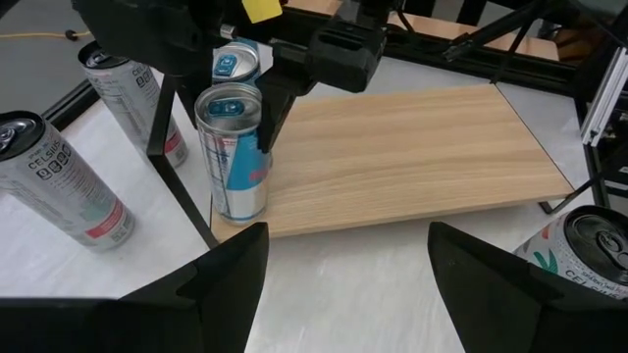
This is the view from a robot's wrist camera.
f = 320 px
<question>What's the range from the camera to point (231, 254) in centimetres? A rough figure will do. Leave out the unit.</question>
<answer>8</answer>
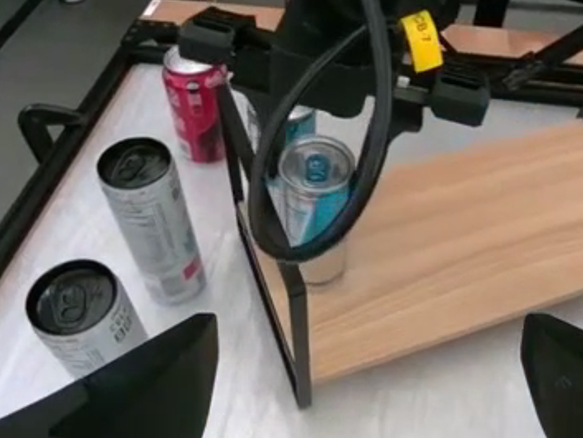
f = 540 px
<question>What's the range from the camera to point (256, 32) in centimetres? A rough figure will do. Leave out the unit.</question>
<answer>33</answer>
